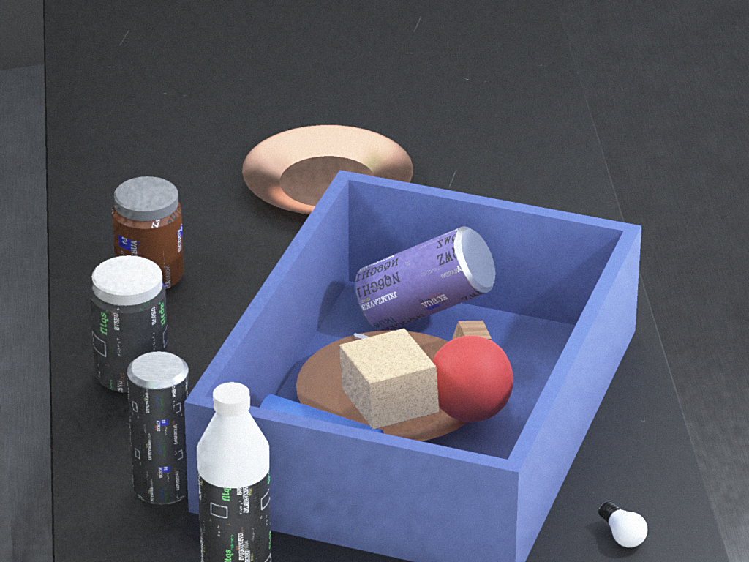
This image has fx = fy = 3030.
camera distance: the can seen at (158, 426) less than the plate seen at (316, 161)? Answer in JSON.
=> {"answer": true}
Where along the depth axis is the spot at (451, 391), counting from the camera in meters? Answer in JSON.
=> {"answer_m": 2.70}
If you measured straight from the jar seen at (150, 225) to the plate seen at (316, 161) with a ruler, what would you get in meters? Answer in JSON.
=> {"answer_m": 0.30}
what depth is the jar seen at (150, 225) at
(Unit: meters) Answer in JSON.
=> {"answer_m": 2.91}
